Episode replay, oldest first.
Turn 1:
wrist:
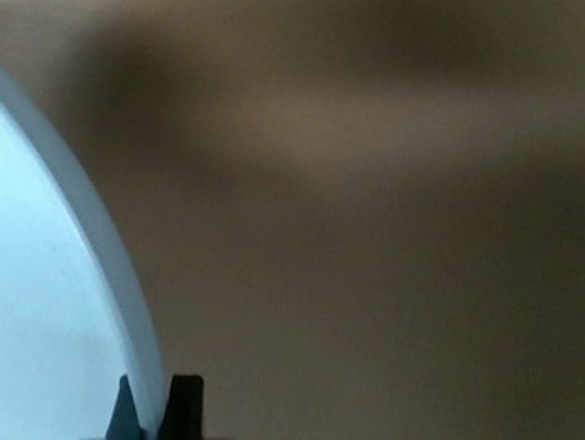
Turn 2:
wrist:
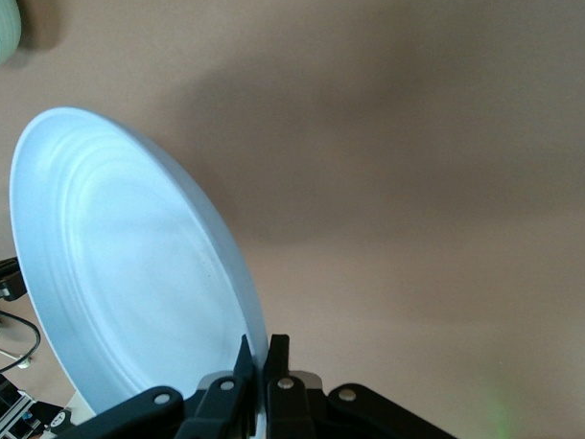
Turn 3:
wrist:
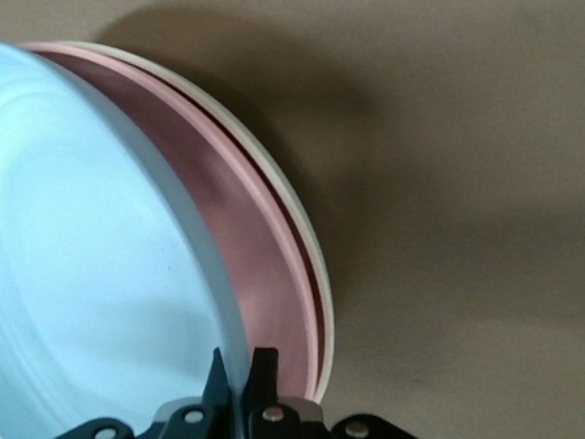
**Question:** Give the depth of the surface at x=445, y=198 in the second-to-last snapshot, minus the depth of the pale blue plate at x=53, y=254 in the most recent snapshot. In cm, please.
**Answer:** 16.3

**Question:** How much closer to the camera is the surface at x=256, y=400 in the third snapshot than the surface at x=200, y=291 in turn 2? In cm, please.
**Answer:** 7.7

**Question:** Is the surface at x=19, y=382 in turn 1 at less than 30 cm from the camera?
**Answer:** yes

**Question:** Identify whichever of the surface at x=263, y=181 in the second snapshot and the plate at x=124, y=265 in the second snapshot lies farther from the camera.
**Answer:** surface at x=263, y=181 in the second snapshot

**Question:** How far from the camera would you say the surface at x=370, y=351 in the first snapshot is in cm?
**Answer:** 22.2

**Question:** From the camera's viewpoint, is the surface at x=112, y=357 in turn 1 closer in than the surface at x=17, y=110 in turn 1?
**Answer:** no

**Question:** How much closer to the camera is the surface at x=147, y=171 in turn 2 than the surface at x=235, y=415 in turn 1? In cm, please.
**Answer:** 6.9

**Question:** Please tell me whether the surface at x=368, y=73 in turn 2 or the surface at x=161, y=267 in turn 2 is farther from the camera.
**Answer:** surface at x=368, y=73 in turn 2

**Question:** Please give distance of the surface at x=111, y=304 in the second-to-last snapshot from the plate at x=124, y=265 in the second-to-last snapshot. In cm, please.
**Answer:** 3.5

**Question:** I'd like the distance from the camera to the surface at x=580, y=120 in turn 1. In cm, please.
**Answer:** 17.3

